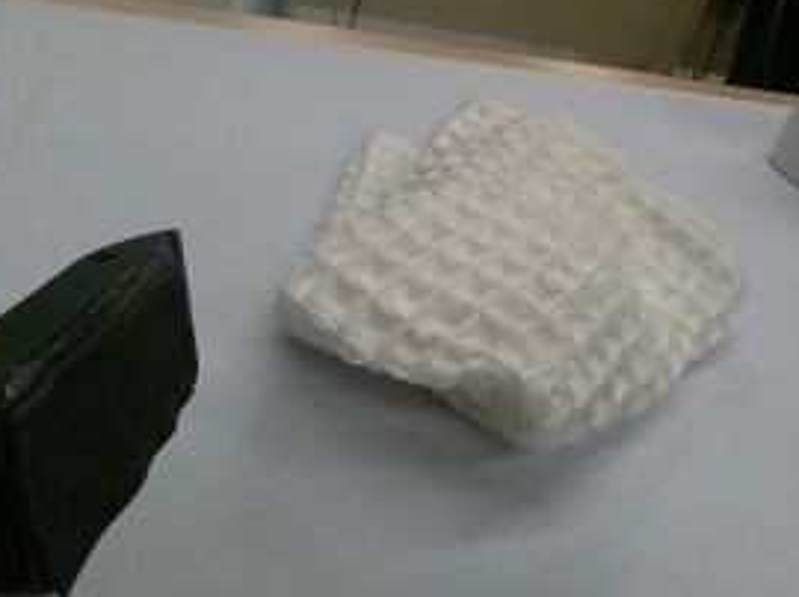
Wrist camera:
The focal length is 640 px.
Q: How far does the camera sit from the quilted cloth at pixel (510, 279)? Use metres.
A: 0.167 metres
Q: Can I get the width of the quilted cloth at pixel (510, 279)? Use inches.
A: 5.5 inches
